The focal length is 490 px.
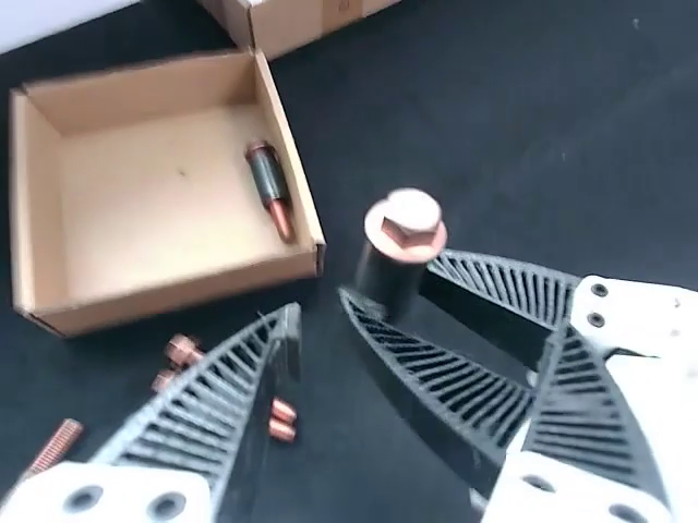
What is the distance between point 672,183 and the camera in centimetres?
35.6

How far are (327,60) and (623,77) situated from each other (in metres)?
0.237

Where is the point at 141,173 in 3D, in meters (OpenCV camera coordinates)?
(-0.122, -0.049, 0.306)

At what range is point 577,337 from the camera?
122 mm

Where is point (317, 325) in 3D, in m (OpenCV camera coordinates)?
(-0.012, 0.041, 0.282)

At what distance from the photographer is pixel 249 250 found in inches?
11.47

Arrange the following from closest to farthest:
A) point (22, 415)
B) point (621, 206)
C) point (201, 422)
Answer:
point (201, 422) → point (22, 415) → point (621, 206)

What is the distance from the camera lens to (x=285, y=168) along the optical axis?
292 millimetres

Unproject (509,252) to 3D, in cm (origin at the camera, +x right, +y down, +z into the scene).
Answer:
(10.9, -0.1, 31.6)

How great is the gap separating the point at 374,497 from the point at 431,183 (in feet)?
0.636

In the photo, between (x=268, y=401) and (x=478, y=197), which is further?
(x=478, y=197)

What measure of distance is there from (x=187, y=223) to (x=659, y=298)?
0.240 m

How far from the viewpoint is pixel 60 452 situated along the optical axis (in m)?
0.238

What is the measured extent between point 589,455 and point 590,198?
297 mm

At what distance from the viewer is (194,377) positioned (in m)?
0.097

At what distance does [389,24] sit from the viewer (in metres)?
0.396

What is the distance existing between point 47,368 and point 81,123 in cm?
15.2

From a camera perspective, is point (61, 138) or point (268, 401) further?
point (61, 138)

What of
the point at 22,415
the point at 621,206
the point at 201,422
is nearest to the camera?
the point at 201,422

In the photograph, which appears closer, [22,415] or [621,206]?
[22,415]

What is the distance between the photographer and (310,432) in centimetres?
25.6

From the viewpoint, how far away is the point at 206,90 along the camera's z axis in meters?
0.325

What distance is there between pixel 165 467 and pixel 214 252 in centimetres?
21.7
